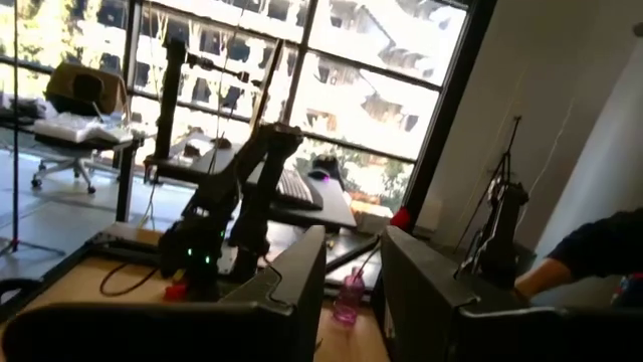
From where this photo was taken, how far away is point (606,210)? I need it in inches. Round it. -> 106 in
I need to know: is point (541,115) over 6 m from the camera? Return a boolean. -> false
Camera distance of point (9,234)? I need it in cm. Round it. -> 200 cm
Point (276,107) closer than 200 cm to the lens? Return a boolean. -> false
